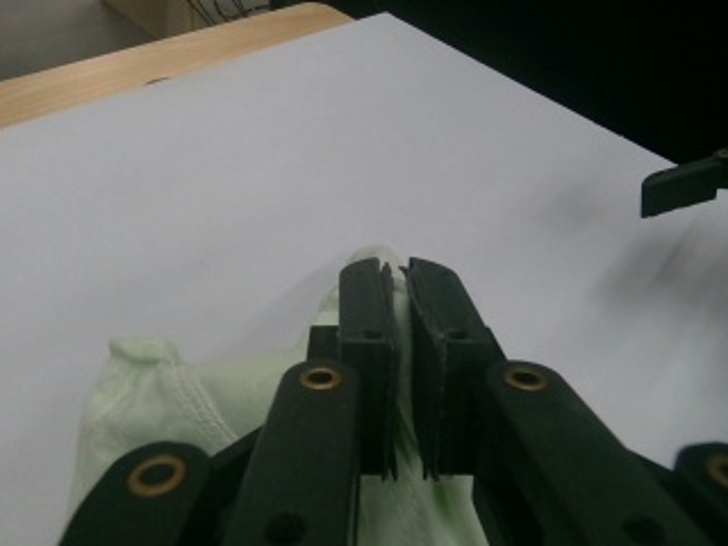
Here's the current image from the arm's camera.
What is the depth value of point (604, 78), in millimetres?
712
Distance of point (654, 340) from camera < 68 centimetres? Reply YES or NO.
YES.
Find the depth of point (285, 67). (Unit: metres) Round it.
0.42
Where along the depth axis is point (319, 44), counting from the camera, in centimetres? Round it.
45
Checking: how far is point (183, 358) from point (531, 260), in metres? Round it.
0.21
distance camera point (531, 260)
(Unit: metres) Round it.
0.31
